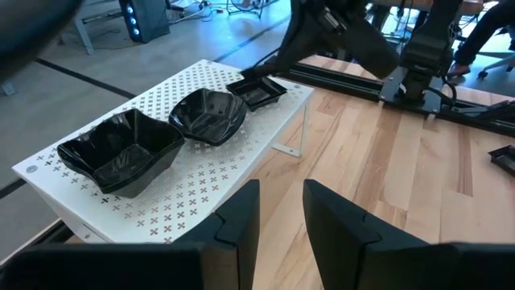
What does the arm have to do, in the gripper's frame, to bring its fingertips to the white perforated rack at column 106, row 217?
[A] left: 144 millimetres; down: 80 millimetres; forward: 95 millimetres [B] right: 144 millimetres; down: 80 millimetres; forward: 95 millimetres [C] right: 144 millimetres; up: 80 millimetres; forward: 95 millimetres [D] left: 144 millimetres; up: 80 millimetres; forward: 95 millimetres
A
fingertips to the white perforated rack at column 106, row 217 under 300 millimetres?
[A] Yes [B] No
A
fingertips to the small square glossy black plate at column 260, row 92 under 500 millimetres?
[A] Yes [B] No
A
